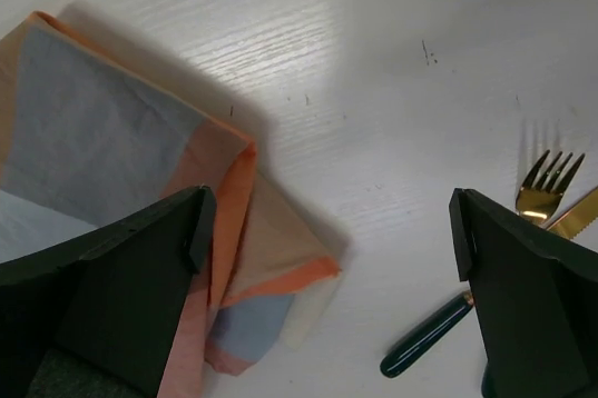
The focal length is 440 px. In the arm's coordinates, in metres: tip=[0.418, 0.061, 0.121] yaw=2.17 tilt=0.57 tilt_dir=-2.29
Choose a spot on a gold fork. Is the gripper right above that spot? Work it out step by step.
Gold fork: at (547, 183)
Where the gripper would land: (368, 118)
Error right in the picture ≈ 0.102 m
Error up in the picture ≈ -0.036 m
Picture right, in the arm's axes = (cos(yaw), sin(yaw)) = (cos(2.17), sin(2.17)) = (-0.564, 0.826)
Picture up, in the arm's axes = (-sin(yaw), cos(yaw)) = (-0.826, -0.564)
Move = error right * picture right + error up * picture up = 0.102 * (-0.564, 0.826) + (-0.036) * (-0.826, -0.564) = (-0.028, 0.105) m
New position = tip + move = (0.418, 0.061) + (-0.028, 0.105) = (0.390, 0.166) m
Length of the move = sqrt((-0.028)^2 + 0.105^2) = 0.109 m
Lined up (within 0.02 m)? 0.109 >= 0.02, so no
